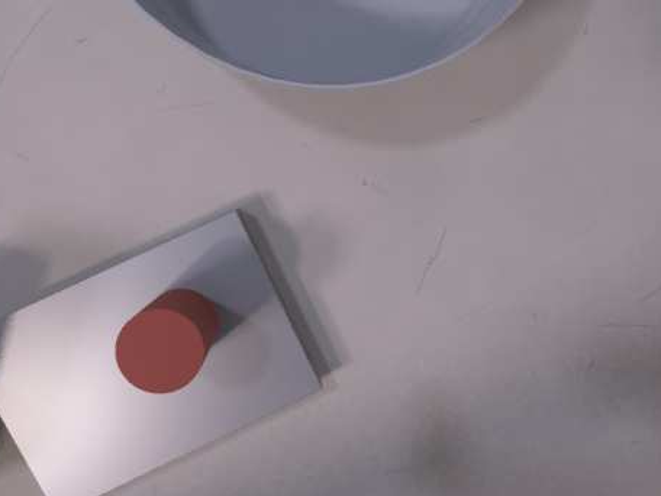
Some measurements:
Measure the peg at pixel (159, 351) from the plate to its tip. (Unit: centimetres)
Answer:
5
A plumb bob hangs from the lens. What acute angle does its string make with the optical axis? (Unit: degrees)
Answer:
6
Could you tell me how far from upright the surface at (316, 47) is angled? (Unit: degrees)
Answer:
90
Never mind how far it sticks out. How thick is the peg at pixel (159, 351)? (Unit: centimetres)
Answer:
3
